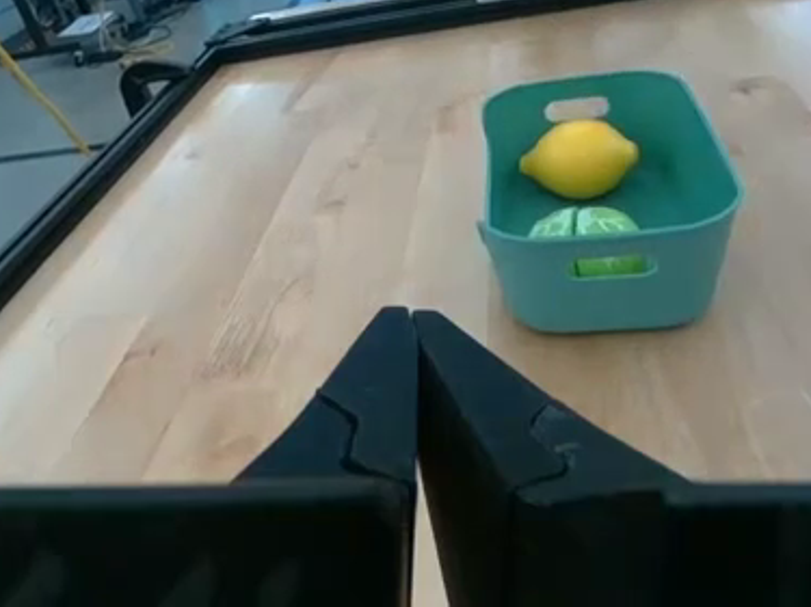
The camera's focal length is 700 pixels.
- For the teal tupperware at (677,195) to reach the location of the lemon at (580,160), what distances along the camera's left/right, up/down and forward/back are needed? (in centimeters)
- 4.9 cm left; 1.8 cm up; 0.2 cm forward
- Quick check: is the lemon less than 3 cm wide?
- no
